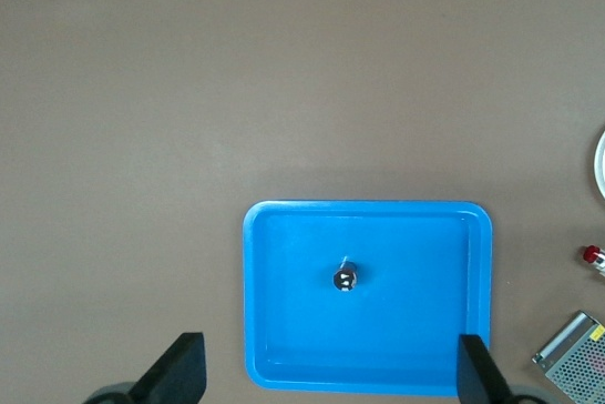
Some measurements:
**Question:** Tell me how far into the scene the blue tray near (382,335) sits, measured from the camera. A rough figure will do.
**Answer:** 61 cm.

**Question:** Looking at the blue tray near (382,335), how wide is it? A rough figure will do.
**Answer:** 33 cm.

